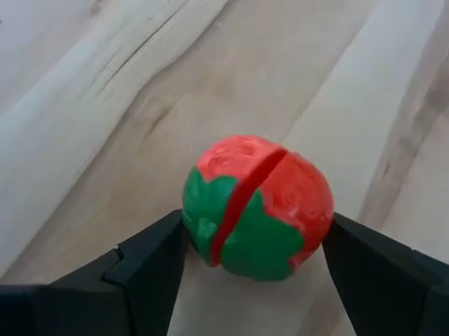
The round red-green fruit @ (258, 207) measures 4.4 centimetres across.
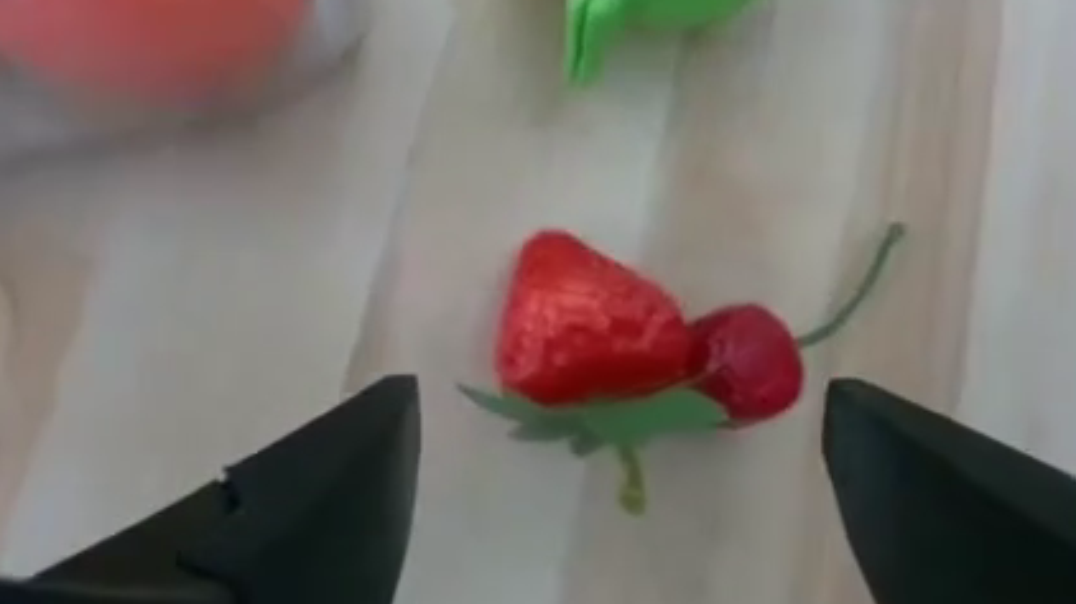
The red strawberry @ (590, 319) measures 3.1 centimetres across.
